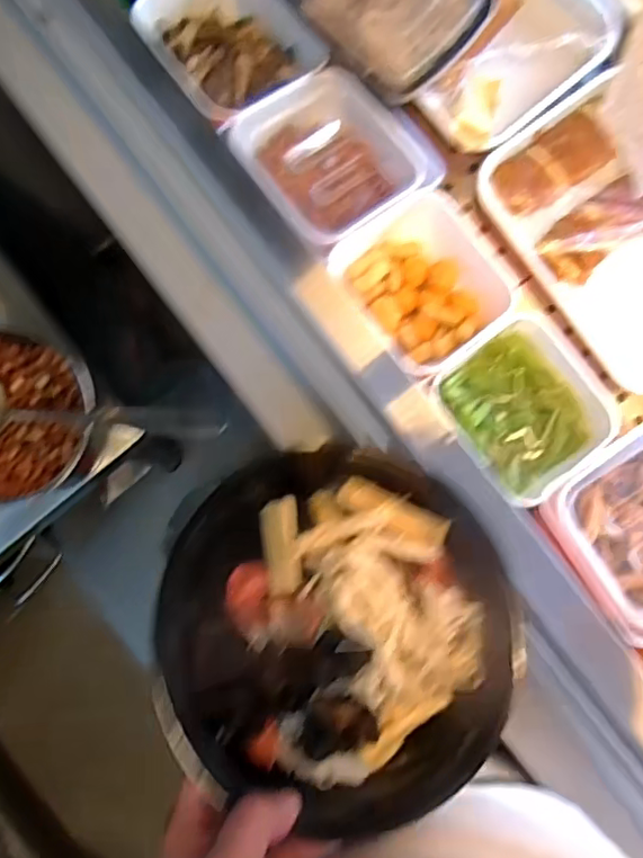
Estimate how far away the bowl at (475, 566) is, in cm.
43.6
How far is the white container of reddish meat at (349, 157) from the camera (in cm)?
63.4
